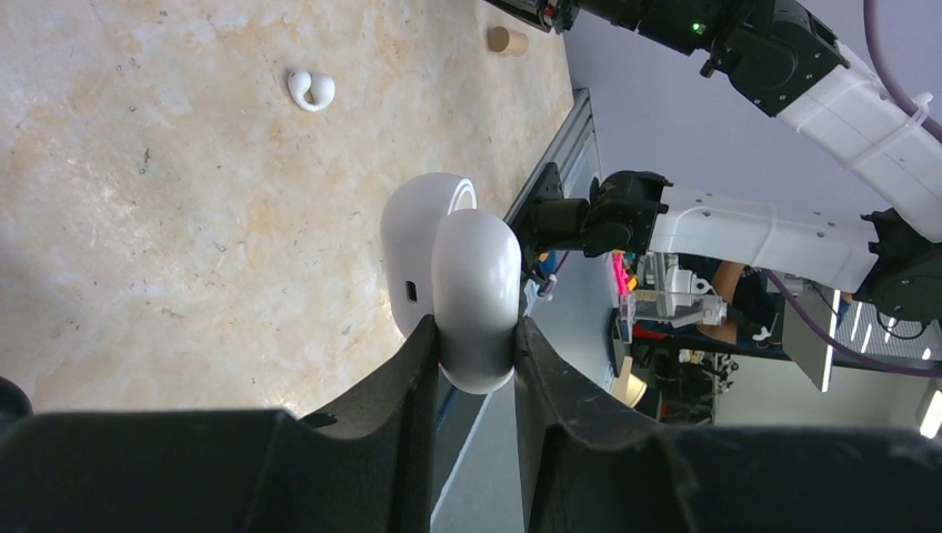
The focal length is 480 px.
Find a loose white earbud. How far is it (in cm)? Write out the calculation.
Location: (311, 89)
Edge pixels: (288, 87), (334, 95)
Span in the image = √((334 - 288)² + (95 - 87)²) = 47 px
Physical span ≈ 2.6 cm
Distance = focal length × physical span / span in the image = 480 × 2.6 / 47 = 26.6 cm
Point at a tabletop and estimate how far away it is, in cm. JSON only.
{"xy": [133, 222], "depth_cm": 20.6}
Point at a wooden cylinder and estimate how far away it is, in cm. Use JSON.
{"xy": [508, 40], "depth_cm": 47.1}
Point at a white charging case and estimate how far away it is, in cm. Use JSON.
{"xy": [450, 267], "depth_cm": 12.1}
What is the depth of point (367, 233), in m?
0.338
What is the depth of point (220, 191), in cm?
24.0
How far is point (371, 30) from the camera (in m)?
0.331
